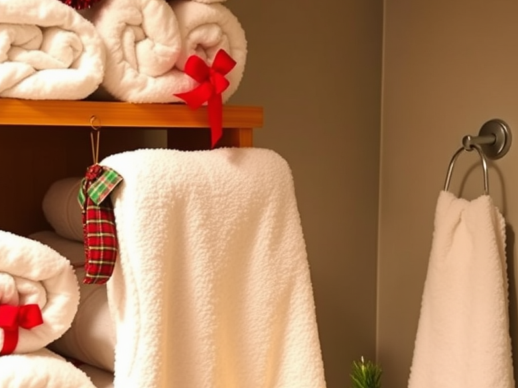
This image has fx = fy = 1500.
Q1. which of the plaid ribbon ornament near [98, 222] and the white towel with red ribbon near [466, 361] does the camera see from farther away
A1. the white towel with red ribbon

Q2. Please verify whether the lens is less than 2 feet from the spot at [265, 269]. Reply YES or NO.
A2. NO

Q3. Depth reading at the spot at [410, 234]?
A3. 7.2 feet

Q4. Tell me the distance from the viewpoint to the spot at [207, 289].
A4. 5.3 feet

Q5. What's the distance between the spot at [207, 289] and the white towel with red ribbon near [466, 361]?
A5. 1.8 feet

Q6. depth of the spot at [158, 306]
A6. 5.1 feet

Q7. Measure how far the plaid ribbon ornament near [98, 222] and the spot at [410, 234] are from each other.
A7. 2.5 feet

